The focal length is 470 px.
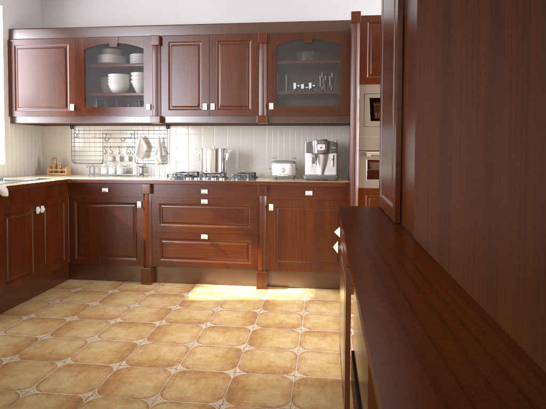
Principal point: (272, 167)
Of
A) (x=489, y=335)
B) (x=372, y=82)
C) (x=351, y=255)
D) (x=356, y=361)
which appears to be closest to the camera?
(x=489, y=335)

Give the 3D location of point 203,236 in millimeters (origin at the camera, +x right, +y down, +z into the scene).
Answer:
(-529, 532, 3586)

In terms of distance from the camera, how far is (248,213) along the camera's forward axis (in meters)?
3.58

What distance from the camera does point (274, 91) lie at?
3.63 meters

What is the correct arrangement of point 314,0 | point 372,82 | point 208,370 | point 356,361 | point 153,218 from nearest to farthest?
point 356,361 → point 208,370 → point 372,82 → point 153,218 → point 314,0

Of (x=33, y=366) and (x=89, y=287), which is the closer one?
(x=33, y=366)

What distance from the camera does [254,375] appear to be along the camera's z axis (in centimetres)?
219

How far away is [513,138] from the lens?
1.33 metres

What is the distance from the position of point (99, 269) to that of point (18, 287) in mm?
672

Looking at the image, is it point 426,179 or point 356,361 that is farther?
point 356,361

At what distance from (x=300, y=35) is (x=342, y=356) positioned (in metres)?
2.52

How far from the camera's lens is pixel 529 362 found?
0.56 meters

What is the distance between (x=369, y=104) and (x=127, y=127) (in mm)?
2176

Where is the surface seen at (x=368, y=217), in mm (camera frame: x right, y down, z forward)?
(355, 190, 1760)

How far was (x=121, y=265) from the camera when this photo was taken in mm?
3700

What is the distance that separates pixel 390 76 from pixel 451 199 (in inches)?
22.8

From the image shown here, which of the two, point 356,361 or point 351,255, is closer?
point 351,255

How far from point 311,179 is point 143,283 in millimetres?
1526

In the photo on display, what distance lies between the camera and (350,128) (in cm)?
340

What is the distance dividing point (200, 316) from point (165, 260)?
2.73ft

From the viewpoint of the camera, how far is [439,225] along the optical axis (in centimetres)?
137

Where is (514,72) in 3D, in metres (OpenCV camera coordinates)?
(0.68, -0.27, 1.33)

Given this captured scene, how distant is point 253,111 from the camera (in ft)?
12.0
